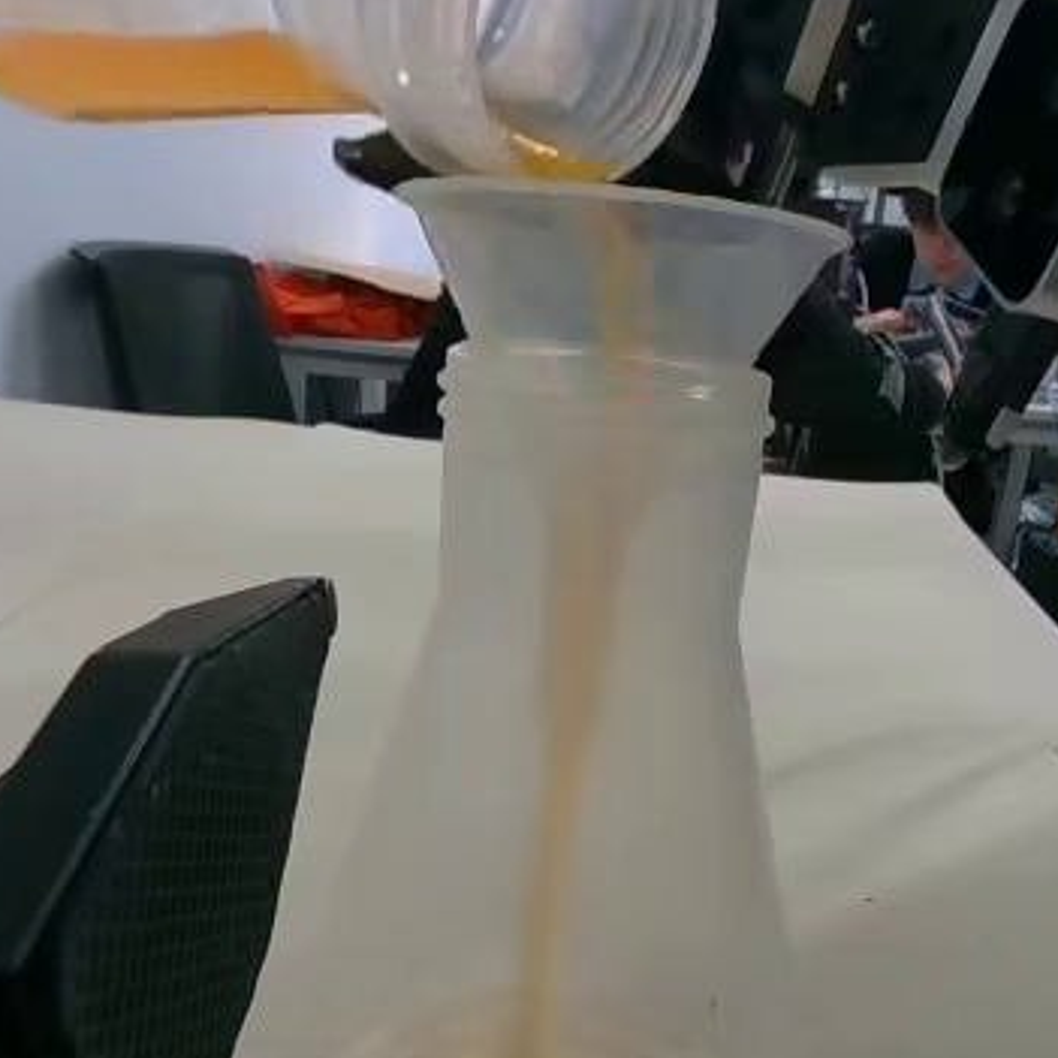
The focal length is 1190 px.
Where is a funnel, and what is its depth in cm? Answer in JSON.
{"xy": [625, 269], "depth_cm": 13.0}
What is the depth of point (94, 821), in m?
0.06
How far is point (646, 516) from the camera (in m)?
0.14
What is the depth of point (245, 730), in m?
0.08
